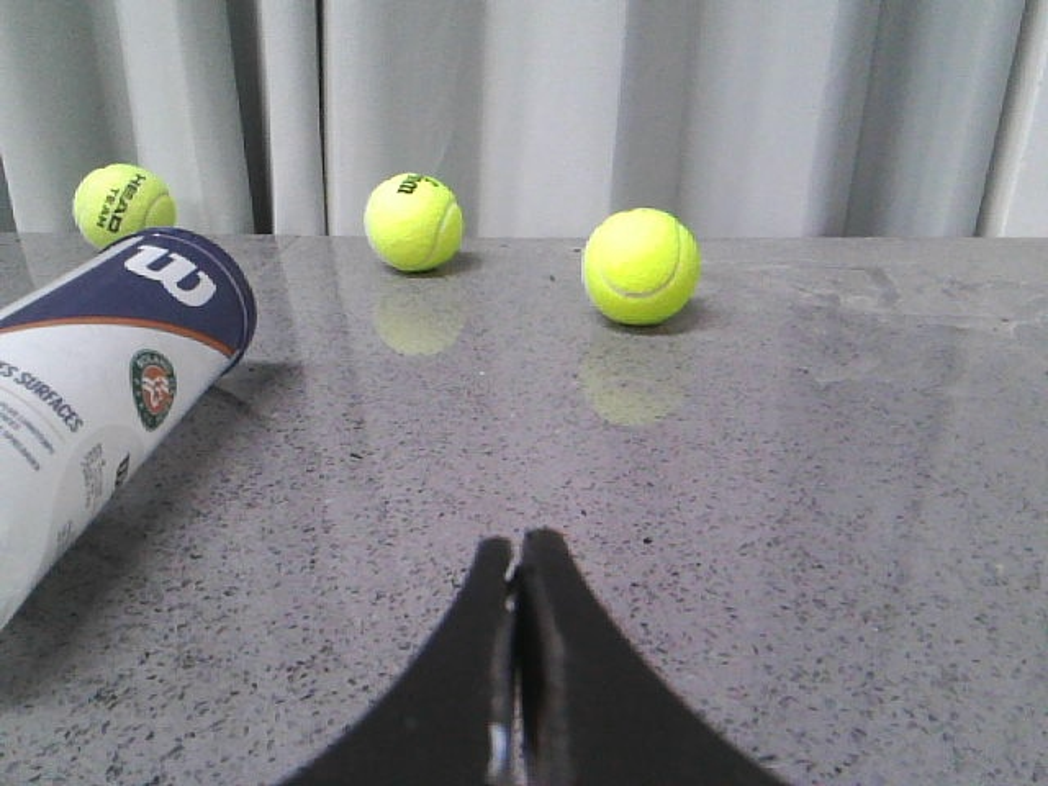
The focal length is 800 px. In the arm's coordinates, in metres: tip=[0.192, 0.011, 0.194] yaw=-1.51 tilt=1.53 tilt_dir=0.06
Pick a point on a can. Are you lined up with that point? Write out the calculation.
Can: pixel (99, 411)
Going straight down, the gripper lands: below the picture
Gap right in the picture ≈ -0.145 m
Gap up in the picture ≈ 0.146 m
Picture right, in the arm's axes = (cos(yaw), sin(yaw)) = (cos(-1.51), sin(-1.51)) = (0.061, -0.998)
Picture up, in the arm's axes = (-sin(yaw), cos(yaw)) = (0.998, 0.061)
Move = gap right × picture right + gap up × picture up = -0.145 × (0.061, -0.998) + 0.146 × (0.998, 0.061) = (0.137, 0.154) m
Goal = tip + move = (0.192, 0.011) + (0.137, 0.154) = (0.329, 0.165) m
Length of the move = √(0.137² + 0.154²) = 0.206 m
Lined up (within 0.02 m)? 0.206 ≥ 0.02, so no
